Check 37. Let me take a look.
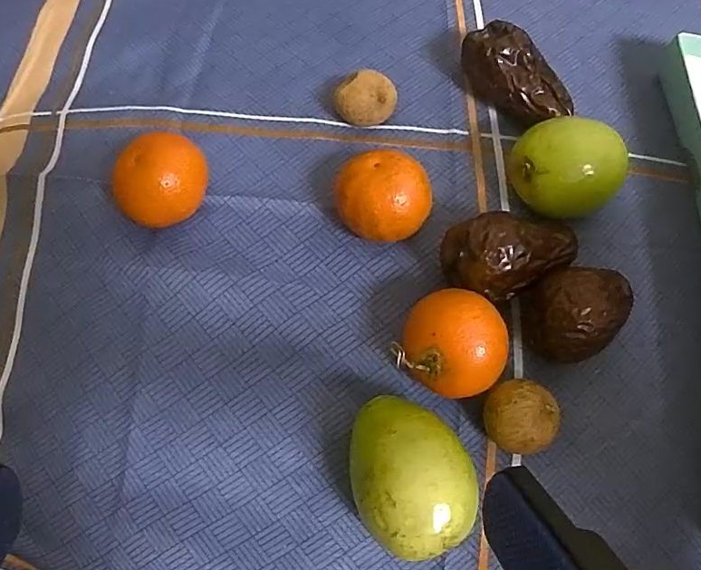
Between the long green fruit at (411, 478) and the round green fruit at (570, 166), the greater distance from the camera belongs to the round green fruit.
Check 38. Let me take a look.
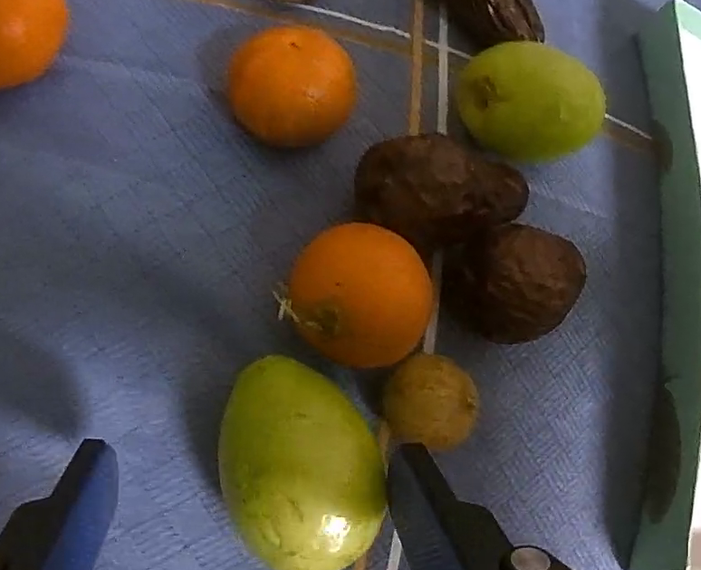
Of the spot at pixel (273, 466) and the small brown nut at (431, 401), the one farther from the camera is the small brown nut at (431, 401).
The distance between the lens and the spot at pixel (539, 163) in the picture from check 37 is 20 cm.
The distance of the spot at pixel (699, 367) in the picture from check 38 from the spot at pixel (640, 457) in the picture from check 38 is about 4 cm.
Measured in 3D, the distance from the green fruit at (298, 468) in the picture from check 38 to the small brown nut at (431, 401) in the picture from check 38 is 5 cm.
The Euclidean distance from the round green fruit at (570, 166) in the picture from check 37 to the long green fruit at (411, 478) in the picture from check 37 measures 12 cm.
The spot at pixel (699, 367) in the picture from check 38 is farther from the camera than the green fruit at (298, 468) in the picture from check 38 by 5 cm.
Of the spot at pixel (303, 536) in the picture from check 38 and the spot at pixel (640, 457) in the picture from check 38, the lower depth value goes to the spot at pixel (303, 536) in the picture from check 38.
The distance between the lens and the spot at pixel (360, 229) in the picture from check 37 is 20 cm.
